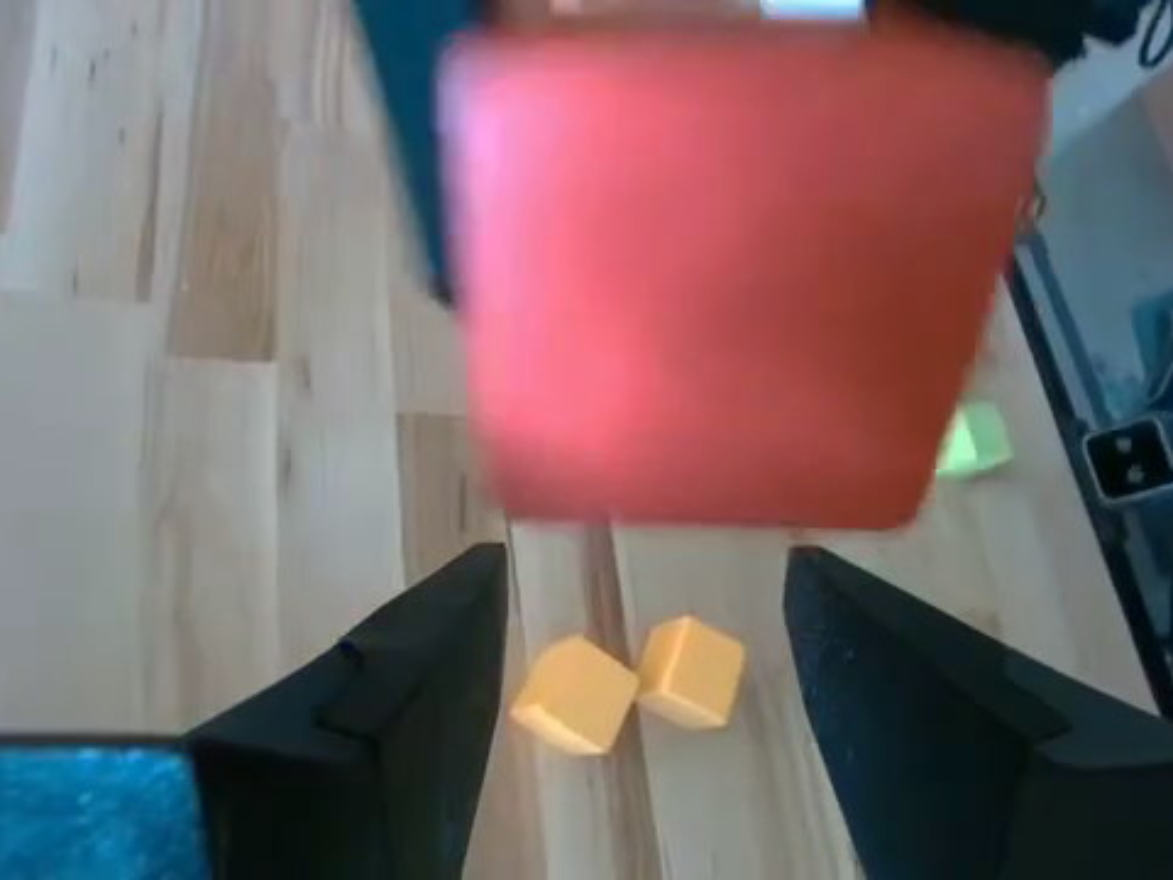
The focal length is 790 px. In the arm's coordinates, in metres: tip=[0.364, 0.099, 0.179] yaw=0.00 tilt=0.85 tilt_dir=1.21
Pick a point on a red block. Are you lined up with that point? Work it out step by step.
Red block: at (739, 187)
Going straight down, the gripper lands at: (409, 722)
Gap right in the image: about -0.029 m (measured in the arm's xy plane; from this camera angle, the point appears right of the landing spot)
Gap up in the image: about 0.002 m
Image right, in the arm's axes = (cos(yaw), sin(yaw)) = (cos(0.00), sin(0.00)) = (1.000, 0.000)
Image up, in the arm's axes = (-sin(yaw), cos(yaw)) = (0.000, 1.000)
Move = gap right * image right + gap up * image up = -0.029 * (1.000, 0.000) + 0.002 * (0.000, 1.000) = (-0.029, 0.002) m
New position = tip + move = (0.364, 0.099) + (-0.029, 0.002) = (0.335, 0.101) m
Length of the move = sqrt((-0.029)^2 + 0.002^2) = 0.029 m
Lined up (within 0.02 m)? 0.029 >= 0.02, so no
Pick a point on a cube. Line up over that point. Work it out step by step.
Cube: at (695, 658)
Going straight down, the gripper lands at: (409, 722)
Gap right in the image: about 0.099 m
Gap up in the image: about 0.024 m
Image right, in the arm's axes = (cos(yaw), sin(yaw)) = (cos(0.00), sin(0.00)) = (1.000, 0.000)
Image up, in the arm's axes = (-sin(yaw), cos(yaw)) = (0.000, 1.000)
Move = gap right * image right + gap up * image up = 0.099 * (1.000, 0.000) + 0.024 * (0.000, 1.000) = (0.099, 0.024) m
New position = tip + move = (0.364, 0.099) + (0.099, 0.024) = (0.463, 0.123) m
Length of the move = sqrt(0.099^2 + 0.024^2) = 0.102 m
Lined up already (within 0.02 m)? 0.102 >= 0.02, so no
